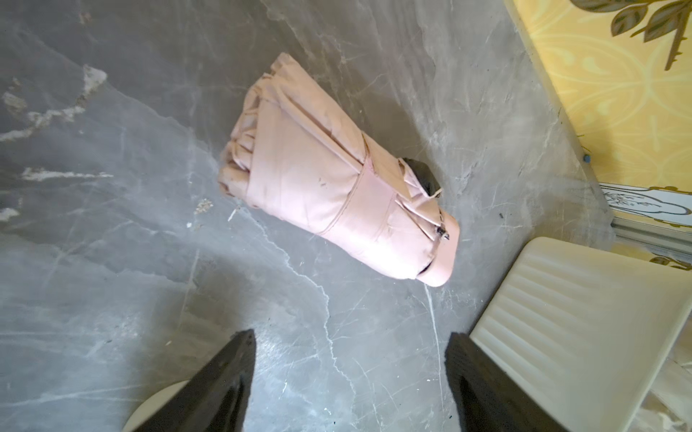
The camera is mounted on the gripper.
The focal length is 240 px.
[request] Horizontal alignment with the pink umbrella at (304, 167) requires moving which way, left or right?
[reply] From what I can see, left.
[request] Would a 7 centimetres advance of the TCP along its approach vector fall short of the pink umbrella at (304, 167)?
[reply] No.
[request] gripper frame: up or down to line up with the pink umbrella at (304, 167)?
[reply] Move up.
